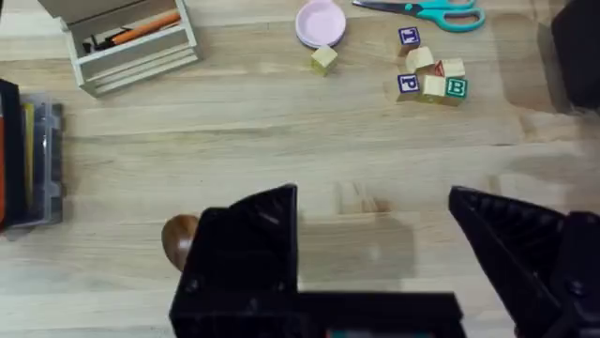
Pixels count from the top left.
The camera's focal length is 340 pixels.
(1) Judging from the image, how far is the surface at <307, 219> from the surface at <60, 130>? Measure in millimeters.
Solution: 409 millimeters
(2) Could you work out the distance between the surface at <259, 26> and the surface at <121, 294>? Measure in millimeters.
Solution: 460 millimeters
(3) Find the distance between the surface at <59, 128> and the camera. Measure in millimeters.
Solution: 527 millimeters
(4) More than 1000 millimeters between the camera and the surface at <307, 219>? Reply YES or NO.
Solution: NO
(5) Depth of the surface at <121, 294> from the viewer? Measure in millimeters.
Solution: 476 millimeters
(6) Where along the depth axis is the surface at <354, 175>, counting from the camera? Measure in millimeters.
Solution: 503 millimeters
(7) What's the distance to the surface at <259, 26> from the camera position? Measure in millimeters.
Solution: 569 millimeters
(8) How far off is the surface at <354, 175> from the surface at <59, 128>? Measure in millimeters.
Solution: 458 millimeters
